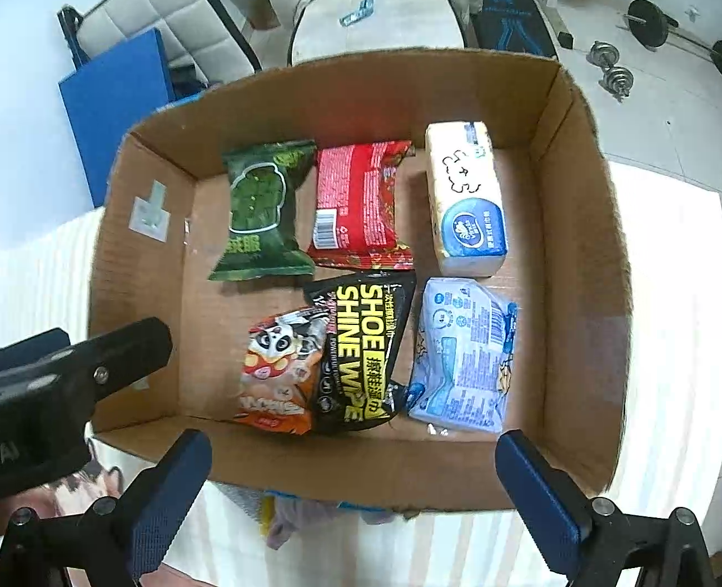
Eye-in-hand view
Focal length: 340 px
Can you estimate how far the open cardboard box at (577, 290) is from the pale blue wipe pack at (460, 356)? [mm] Answer: roughly 87 mm
Does the green pack at (265, 212) appear closer to the camera than the yellow tissue pack at (466, 195) in this picture? Write 1 for yes and 0 for no. Answer: 0
Could you tell me how far apart the black shoe-shine wipe pack at (363, 351) and the yellow tissue pack at (466, 195) really are? [mm] Answer: roughly 122 mm
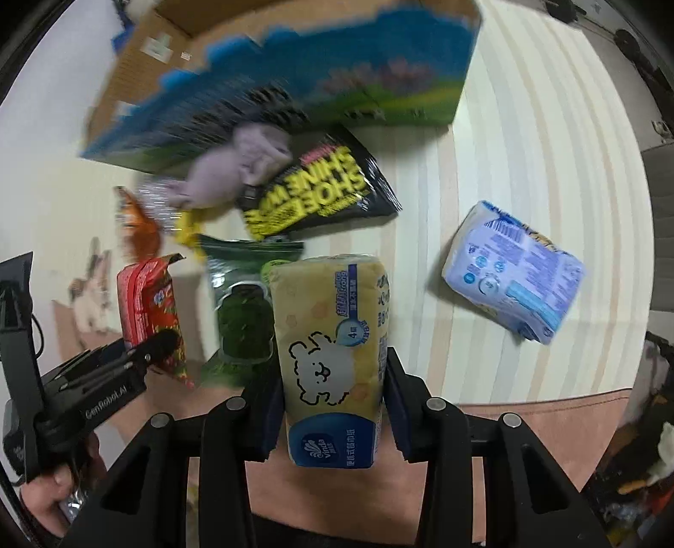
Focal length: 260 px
Can you estimate how far the black wipes bag at (310, 193) is from the yellow tissue pack at (331, 338)? [mm] Answer: roughly 118 mm
Does the blue-and-green carton at (295, 91) appear closer to the camera than the black wipes bag at (310, 193) in this picture? Write 1 for yes and 0 for no. Answer: 1
Could you tell me how far apart the spot at (129, 308) and the pale blue tissue pack at (515, 275) really are? [mm] Answer: roughly 288 mm
